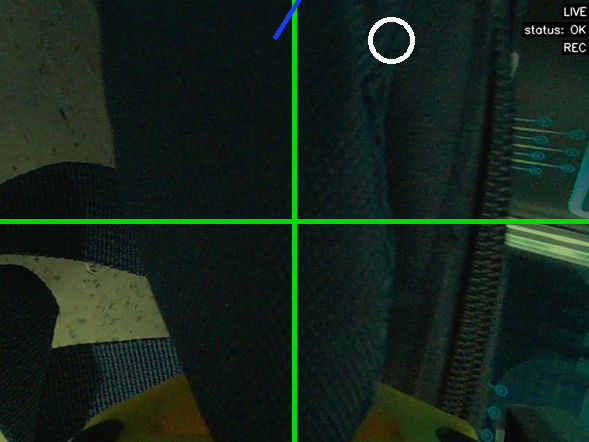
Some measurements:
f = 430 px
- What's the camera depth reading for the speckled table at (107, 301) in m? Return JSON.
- {"value_m": 0.161}
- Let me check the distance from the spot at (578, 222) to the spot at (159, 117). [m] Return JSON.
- {"value_m": 0.814}
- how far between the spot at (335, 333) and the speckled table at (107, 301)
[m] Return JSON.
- {"value_m": 0.129}
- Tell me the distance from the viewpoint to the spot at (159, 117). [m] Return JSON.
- {"value_m": 0.064}
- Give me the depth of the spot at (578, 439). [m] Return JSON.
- {"value_m": 0.155}
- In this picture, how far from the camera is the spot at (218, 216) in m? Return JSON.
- {"value_m": 0.061}
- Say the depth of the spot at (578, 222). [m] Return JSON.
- {"value_m": 0.719}
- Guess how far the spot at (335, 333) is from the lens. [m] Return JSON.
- {"value_m": 0.059}
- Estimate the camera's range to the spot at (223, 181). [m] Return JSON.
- {"value_m": 0.061}
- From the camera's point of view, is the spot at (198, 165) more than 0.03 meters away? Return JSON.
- {"value": true}
